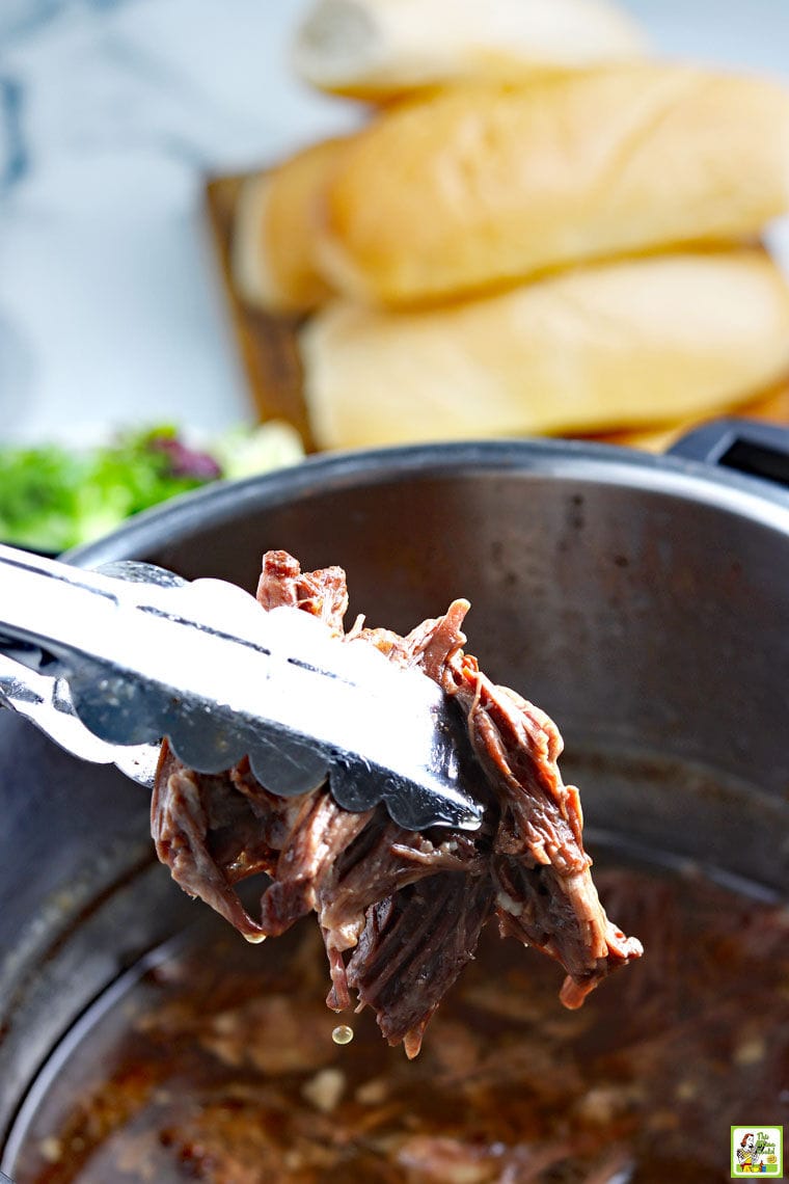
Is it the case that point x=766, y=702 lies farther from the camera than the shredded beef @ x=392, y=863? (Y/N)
Y
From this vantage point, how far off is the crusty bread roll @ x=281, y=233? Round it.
Approximately 0.81 m
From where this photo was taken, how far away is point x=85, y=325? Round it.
Approximately 0.91 m
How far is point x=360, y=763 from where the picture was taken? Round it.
Approximately 0.41 m
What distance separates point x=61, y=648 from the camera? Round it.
Approximately 0.39 m
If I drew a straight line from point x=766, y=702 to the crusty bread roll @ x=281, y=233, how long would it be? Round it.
Approximately 0.36 m
